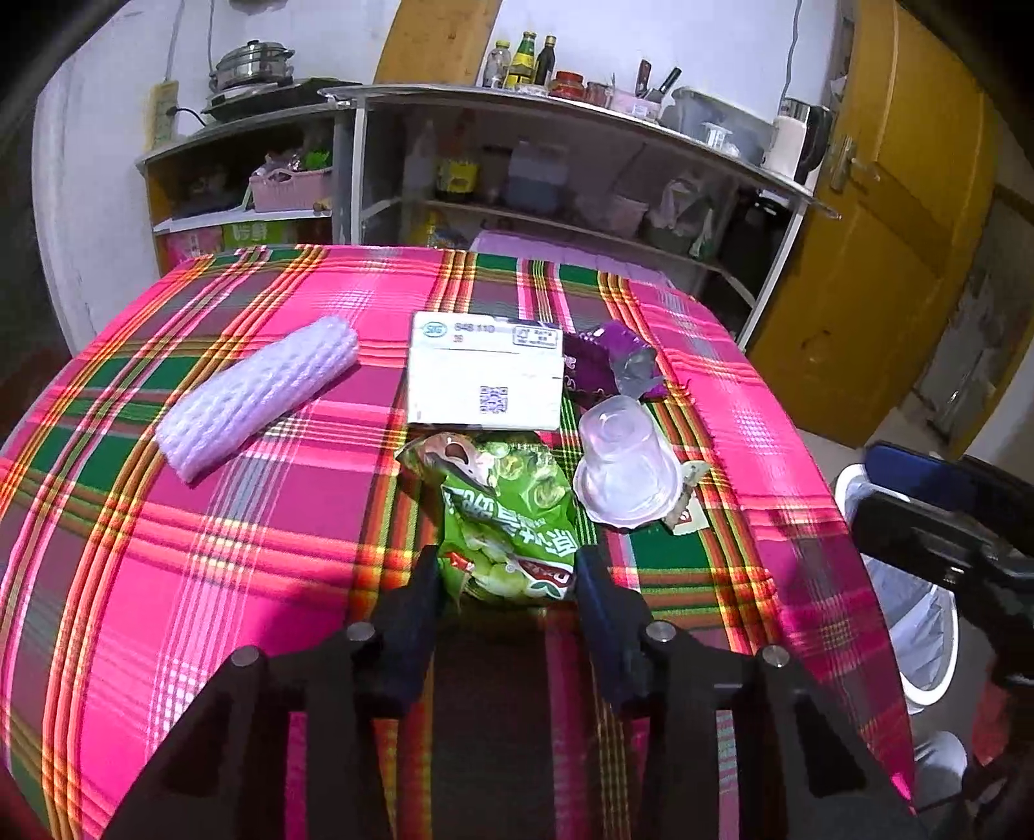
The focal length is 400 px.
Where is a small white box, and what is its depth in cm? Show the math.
Position in the image: (486, 371)
Edge pixels: (408, 366), (562, 376)
Apparent size = √((562 − 408)² + (376 − 366)²) = 154 px
Physical size ≈ 5.0 cm
Distance = focal length × physical size ÷ apparent size = 400 × 5.0 ÷ 154 = 13.0 cm
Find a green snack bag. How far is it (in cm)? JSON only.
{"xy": [508, 535], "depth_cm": 11.5}
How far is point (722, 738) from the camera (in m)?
0.102
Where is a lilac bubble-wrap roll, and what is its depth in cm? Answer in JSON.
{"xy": [213, 418], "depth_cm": 13.1}
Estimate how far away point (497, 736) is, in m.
0.099
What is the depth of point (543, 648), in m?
0.122
